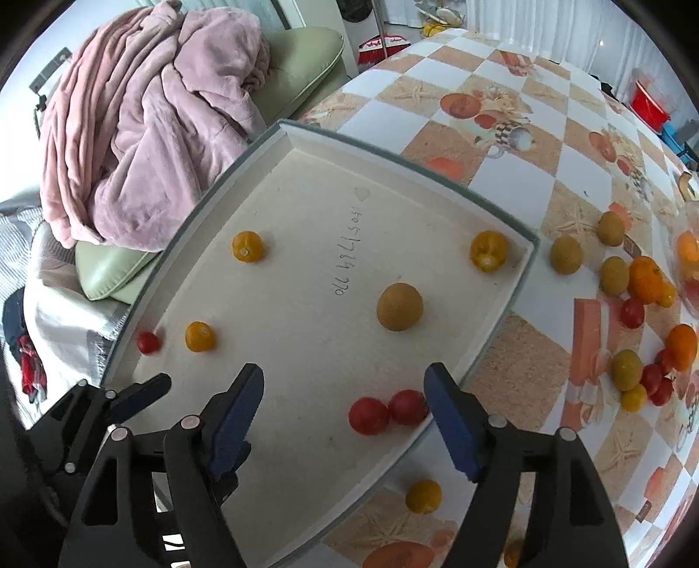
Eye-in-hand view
Compute the depth of the yellow fruit at (x=488, y=250) in camera coordinates. Use meters.
0.134 metres
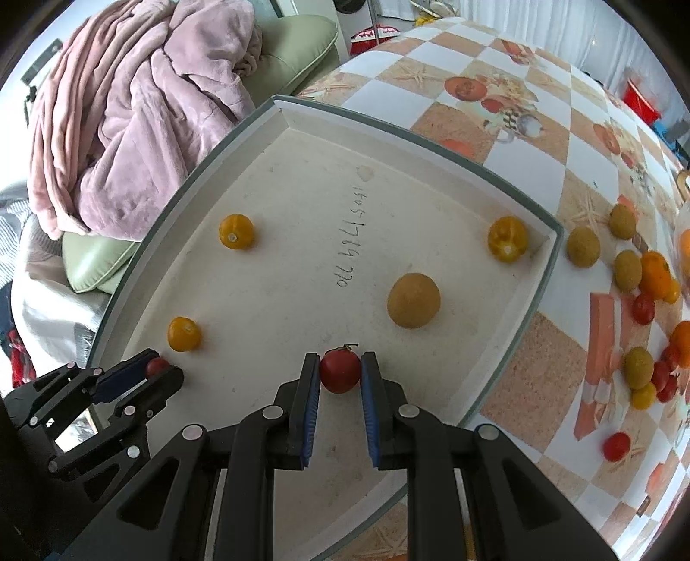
Compute the depth of the dull yellow-green fruit at (x=413, y=300) in camera coordinates. Use meters.
0.112 metres
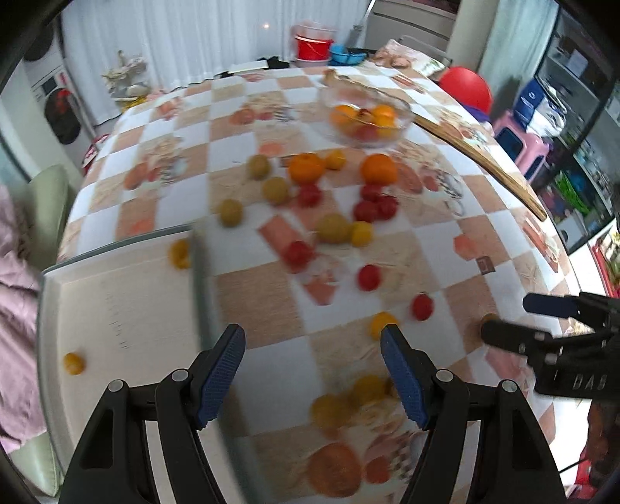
Compute the depth of the long wooden stick at (x=484, y=159) in camera coordinates. Use meters.
0.278 metres
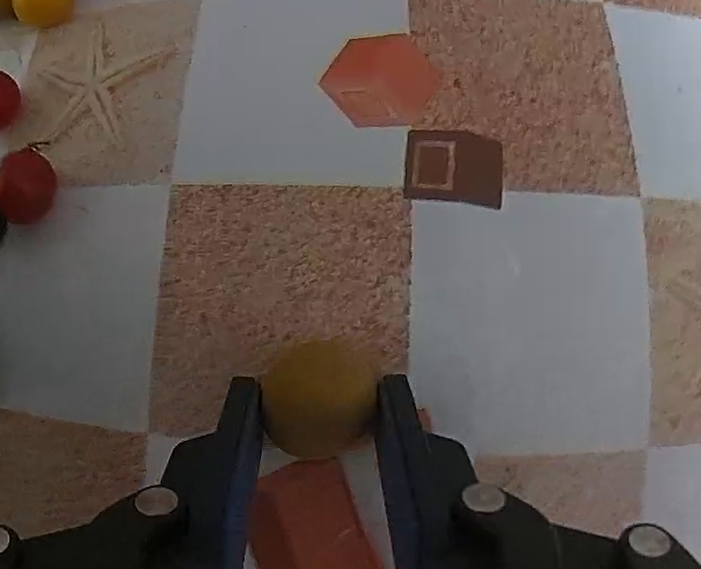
Compute the depth of the olive-yellow fruit at (x=316, y=396) in camera coordinates. Use meters.
0.108 metres
